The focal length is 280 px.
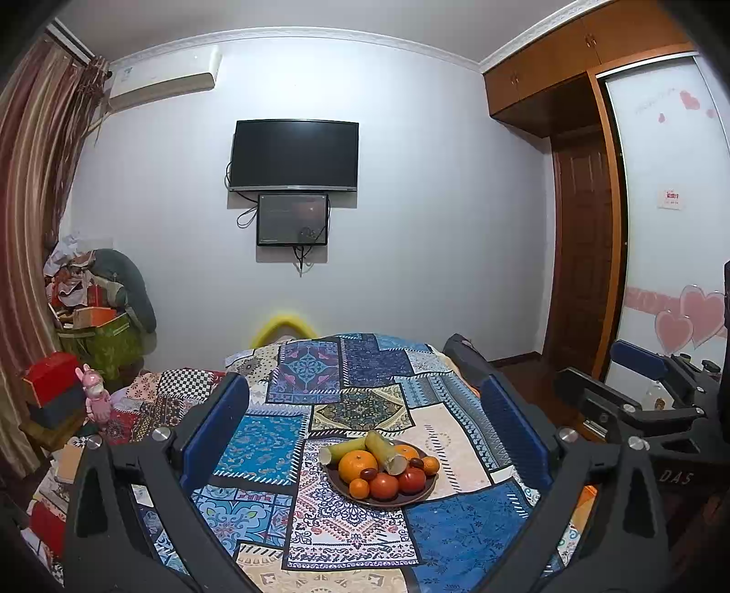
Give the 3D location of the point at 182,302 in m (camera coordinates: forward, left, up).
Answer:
(1.428, 1.109, -0.045)

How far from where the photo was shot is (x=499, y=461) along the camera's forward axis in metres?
0.419

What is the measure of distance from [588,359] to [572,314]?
404 millimetres

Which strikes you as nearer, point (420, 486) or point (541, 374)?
point (420, 486)

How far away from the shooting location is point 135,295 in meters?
1.213

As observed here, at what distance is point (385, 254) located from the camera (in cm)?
170.1

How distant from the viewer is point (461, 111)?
1.653m

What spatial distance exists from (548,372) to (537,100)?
6.905ft

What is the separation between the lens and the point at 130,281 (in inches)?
46.63

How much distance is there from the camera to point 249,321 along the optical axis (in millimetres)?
1560

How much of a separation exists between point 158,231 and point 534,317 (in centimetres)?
291.8

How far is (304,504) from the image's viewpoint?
331mm

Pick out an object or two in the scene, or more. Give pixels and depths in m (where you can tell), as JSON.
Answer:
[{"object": "white wardrobe door", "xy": [657, 228]}, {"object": "patchwork cloth", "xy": [456, 534]}, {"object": "television", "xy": [294, 155], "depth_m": 1.395}, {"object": "small red-and-white sticker", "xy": [671, 199]}]

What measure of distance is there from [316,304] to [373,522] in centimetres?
140.2

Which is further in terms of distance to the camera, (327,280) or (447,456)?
(327,280)

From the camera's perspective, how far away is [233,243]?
1.465 m

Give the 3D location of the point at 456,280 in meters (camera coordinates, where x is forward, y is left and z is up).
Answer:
(1.860, -0.620, 0.100)

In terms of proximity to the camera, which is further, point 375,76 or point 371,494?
point 375,76
